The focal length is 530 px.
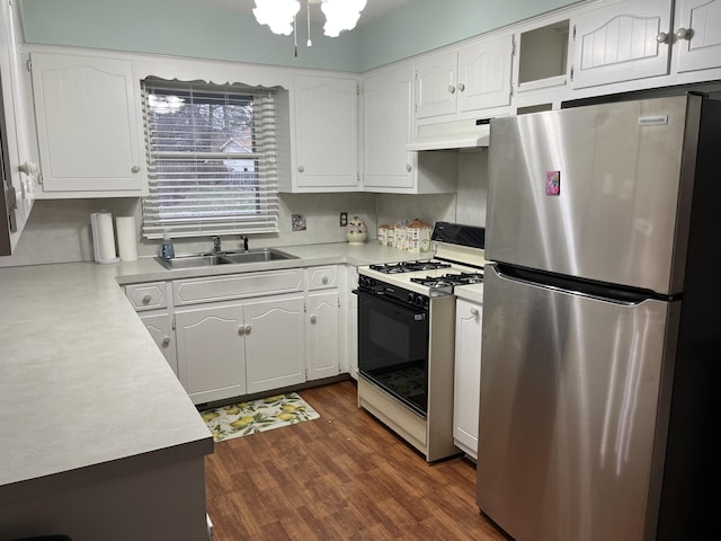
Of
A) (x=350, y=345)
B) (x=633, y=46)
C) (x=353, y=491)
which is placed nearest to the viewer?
(x=633, y=46)

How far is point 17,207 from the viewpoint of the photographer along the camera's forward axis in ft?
3.81

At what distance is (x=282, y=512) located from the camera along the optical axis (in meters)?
2.39

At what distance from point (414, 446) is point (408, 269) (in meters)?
0.99

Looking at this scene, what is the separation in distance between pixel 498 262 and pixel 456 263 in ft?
3.98

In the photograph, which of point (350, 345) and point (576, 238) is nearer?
point (576, 238)

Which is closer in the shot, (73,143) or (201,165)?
(73,143)

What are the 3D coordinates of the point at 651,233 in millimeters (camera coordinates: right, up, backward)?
(838, 105, -1526)

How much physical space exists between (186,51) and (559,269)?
2.68 metres

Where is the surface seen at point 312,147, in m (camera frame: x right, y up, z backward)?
(-0.34, 0.87, -3.75)

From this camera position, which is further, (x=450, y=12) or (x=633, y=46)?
(x=450, y=12)

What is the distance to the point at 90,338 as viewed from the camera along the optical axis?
1.83 m

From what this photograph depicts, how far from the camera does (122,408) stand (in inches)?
50.8

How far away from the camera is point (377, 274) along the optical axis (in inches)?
120

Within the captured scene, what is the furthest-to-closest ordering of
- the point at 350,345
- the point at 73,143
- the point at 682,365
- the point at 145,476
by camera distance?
the point at 350,345 → the point at 73,143 → the point at 682,365 → the point at 145,476

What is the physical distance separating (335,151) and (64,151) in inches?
67.5

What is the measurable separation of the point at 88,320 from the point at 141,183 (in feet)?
4.65

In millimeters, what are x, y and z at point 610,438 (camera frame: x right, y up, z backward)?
(794, -536, -1688)

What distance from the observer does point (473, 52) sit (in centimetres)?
281

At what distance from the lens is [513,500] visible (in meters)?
2.12

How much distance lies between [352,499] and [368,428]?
70 cm

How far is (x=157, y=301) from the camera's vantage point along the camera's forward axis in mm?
3102

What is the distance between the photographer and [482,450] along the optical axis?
2.28 m
